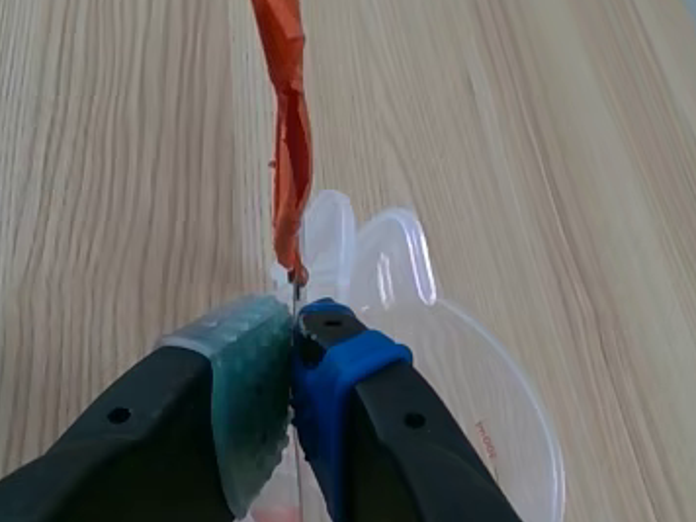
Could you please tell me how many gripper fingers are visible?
Two gripper fingers.
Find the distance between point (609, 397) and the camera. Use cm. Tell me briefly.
The camera is 34.5 centimetres from point (609, 397).
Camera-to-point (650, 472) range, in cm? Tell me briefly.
Somewhere near 33.1 centimetres.
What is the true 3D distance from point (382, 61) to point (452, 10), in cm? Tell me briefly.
Looks like 8.6 centimetres.
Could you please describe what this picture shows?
A black gripper with teal and blue coverings on its fingertips is closed around a thin piece below a crumpled orange strip, with a clear plastic container beneath it on a wooden surface.
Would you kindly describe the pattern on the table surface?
The table has a light wood-grain pattern with streaky lines.
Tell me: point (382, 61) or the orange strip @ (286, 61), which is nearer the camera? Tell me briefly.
The orange strip @ (286, 61) is closer to the camera.
